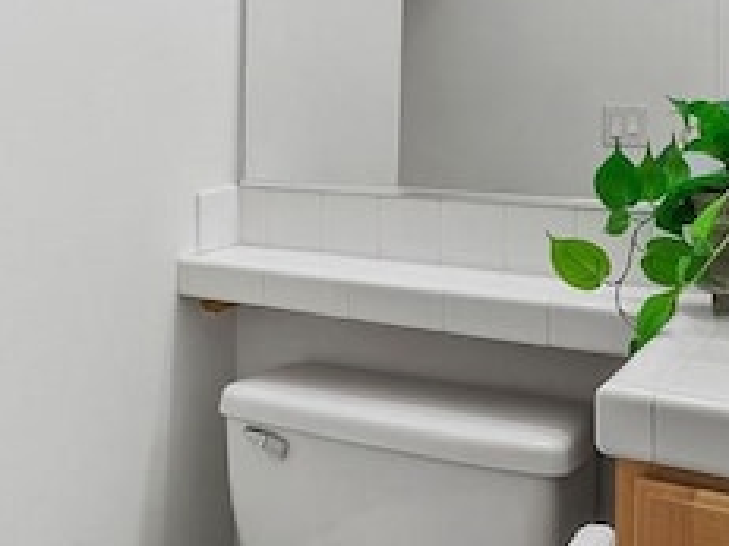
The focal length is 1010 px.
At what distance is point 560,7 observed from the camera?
166 centimetres

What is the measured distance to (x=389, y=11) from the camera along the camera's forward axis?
1.78 m

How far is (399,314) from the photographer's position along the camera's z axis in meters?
1.55

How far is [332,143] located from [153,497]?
0.68 m

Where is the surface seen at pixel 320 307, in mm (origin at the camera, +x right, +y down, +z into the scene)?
(-74, 49, 1605)

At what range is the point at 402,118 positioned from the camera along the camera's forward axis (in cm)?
178

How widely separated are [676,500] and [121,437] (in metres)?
0.91

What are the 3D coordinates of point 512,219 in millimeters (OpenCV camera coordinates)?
(233, -93, 1674)

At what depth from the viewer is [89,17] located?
1439 mm

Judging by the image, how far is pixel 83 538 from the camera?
1.56m

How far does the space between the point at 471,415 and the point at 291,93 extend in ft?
2.24

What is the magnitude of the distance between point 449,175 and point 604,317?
0.42m

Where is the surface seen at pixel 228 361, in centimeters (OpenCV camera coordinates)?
(-25, 16, 187)

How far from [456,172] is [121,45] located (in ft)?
1.96

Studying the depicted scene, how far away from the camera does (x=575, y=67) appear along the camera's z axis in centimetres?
166

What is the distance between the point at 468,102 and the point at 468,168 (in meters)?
0.11

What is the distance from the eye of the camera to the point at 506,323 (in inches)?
58.0

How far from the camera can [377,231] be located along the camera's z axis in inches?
69.7
